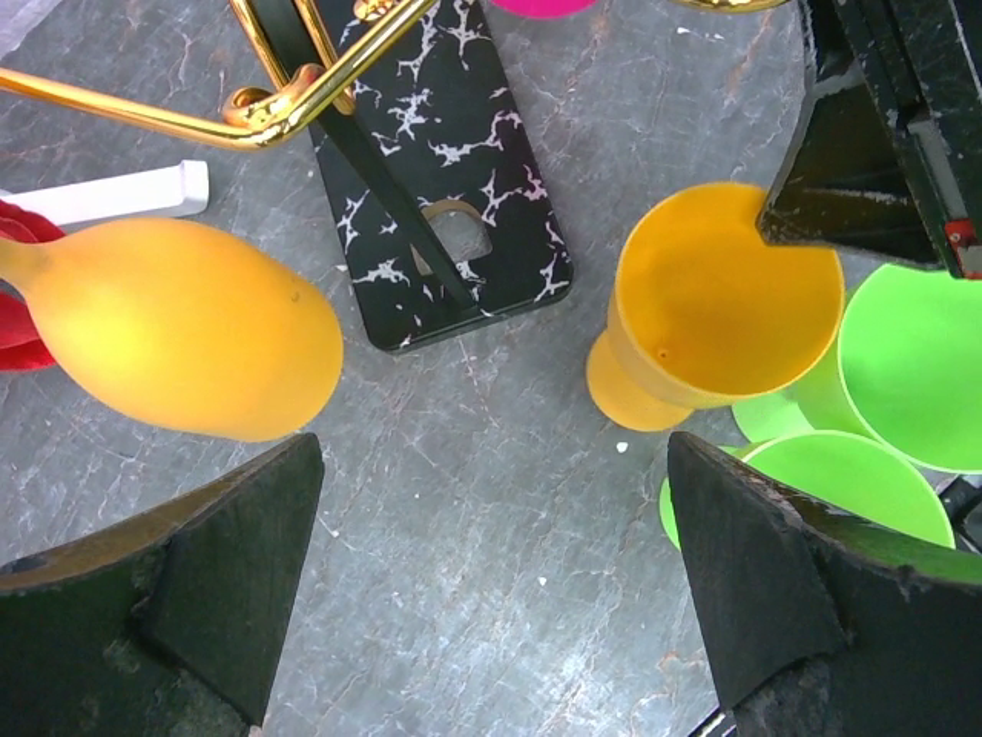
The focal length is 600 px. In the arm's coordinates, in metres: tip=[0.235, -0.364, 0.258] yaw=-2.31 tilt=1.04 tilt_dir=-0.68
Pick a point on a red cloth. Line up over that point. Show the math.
Red cloth: pixel (22, 349)
Going straight down, the gripper lands at: (539, 457)
Gap right in the image ≈ -0.285 m
Gap up in the image ≈ 0.062 m
Image right, in the arm's axes = (cos(yaw), sin(yaw)) = (cos(-2.31), sin(-2.31)) = (-0.674, -0.739)
Image up, in the arm's axes = (-sin(yaw), cos(yaw)) = (0.739, -0.674)
Move = gap right · image right + gap up · image up = -0.285 · (-0.674, -0.739) + 0.062 · (0.739, -0.674) = (0.238, 0.169) m
Target = tip + move = (0.235, -0.364) + (0.238, 0.169) = (0.473, -0.195) m
Length of the move = √(0.238² + 0.169²) = 0.292 m
Lined up before moving (within 0.02 m)? 0.292 ≥ 0.02, so no
